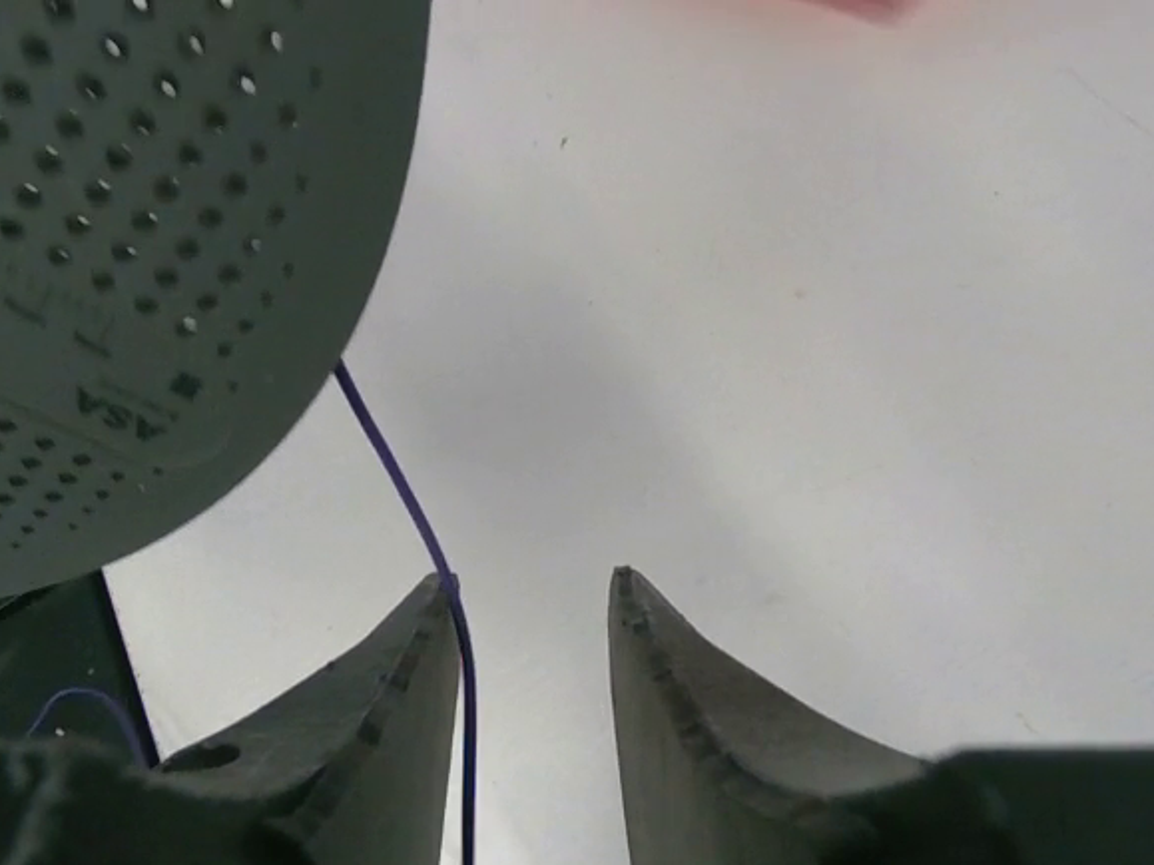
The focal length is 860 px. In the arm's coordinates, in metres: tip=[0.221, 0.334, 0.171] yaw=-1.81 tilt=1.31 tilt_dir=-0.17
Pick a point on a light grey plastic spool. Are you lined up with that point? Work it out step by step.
Light grey plastic spool: at (50, 198)
Spot straight below the gripper: (665, 721)
Offset right in the picture ≈ -0.019 m
Offset up in the picture ≈ 0.012 m
Picture right, in the arm's axes = (cos(yaw), sin(yaw)) = (cos(-1.81), sin(-1.81)) = (-0.237, -0.972)
Picture up, in the arm's axes = (-sin(yaw), cos(yaw)) = (0.972, -0.237)
Move = offset right · picture right + offset up · picture up = -0.019 · (-0.237, -0.972) + 0.012 · (0.972, -0.237) = (0.016, 0.016) m
Goal = tip + move = (0.221, 0.334) + (0.016, 0.016) = (0.237, 0.350) m
Length of the move = √(0.016² + 0.016²) = 0.023 m
Lined up (within 0.02 m)? 0.023 ≥ 0.02, so no
